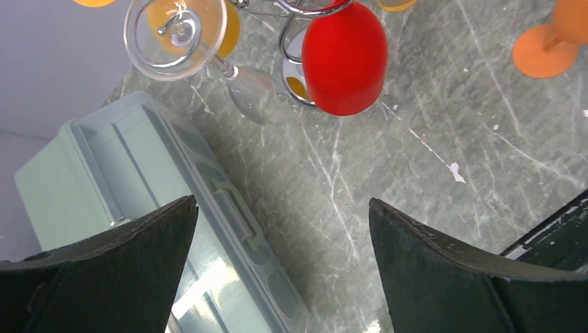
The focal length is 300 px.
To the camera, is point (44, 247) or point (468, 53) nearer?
point (44, 247)

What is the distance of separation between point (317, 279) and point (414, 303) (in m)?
0.429

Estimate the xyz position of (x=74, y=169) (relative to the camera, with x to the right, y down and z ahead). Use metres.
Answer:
(-0.273, 0.002, 0.370)

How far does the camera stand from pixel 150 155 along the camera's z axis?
394 mm

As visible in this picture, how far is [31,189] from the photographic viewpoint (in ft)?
1.253

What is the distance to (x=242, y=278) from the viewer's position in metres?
0.356

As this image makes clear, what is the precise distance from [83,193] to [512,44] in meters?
0.611

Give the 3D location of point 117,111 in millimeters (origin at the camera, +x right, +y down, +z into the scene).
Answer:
(-239, -78, 404)

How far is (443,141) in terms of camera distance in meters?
0.447

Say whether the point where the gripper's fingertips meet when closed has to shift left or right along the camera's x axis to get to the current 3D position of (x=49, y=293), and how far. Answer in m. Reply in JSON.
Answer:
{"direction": "left", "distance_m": 0.043}

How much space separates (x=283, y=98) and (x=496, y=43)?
13.12 inches

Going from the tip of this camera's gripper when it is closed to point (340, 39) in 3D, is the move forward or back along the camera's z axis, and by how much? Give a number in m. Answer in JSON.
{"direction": "forward", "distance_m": 0.077}

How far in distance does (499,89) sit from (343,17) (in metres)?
0.335

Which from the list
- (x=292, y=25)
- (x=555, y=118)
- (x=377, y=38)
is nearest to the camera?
(x=377, y=38)

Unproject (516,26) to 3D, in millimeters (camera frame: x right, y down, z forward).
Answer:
(319, -203, 424)

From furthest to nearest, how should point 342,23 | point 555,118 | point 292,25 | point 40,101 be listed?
point 40,101
point 292,25
point 555,118
point 342,23

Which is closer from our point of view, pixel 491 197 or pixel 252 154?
pixel 491 197

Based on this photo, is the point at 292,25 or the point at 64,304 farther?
the point at 292,25

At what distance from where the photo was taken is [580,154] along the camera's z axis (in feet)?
1.300

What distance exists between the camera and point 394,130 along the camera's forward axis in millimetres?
469

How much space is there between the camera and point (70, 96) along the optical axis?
0.605 m

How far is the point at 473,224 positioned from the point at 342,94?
12.27 inches

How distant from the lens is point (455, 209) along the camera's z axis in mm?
439

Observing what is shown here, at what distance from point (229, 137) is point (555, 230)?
519mm

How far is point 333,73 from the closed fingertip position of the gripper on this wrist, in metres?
0.142

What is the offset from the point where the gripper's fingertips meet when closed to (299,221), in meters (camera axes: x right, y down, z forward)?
(0.017, 0.073, 0.360)

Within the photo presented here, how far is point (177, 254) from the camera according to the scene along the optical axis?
0.127m
